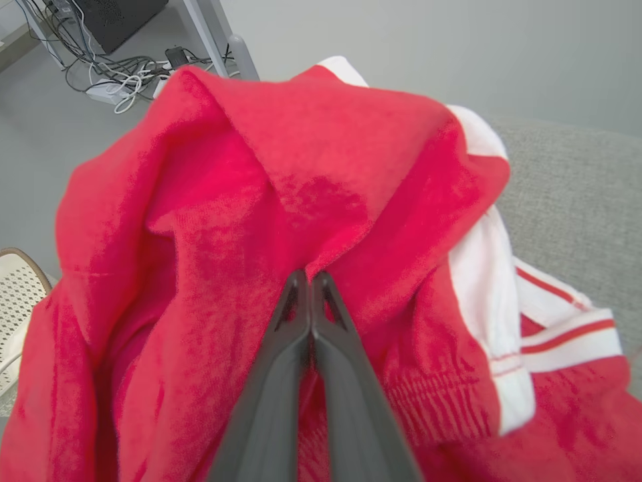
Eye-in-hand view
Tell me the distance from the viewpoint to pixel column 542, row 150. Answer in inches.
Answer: 7.0in.
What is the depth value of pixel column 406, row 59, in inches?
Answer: 21.3in.
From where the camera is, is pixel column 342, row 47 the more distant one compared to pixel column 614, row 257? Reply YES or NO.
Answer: YES.
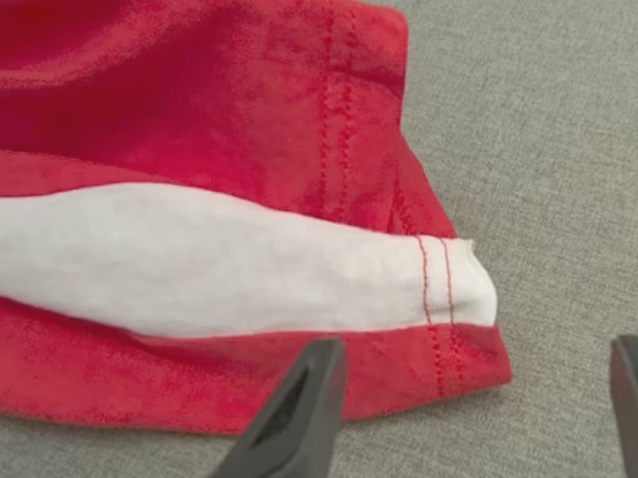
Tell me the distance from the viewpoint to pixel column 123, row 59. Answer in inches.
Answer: 6.2in.
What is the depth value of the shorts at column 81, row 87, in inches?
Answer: 6.4in.
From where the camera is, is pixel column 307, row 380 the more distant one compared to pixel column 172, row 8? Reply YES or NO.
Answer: NO.
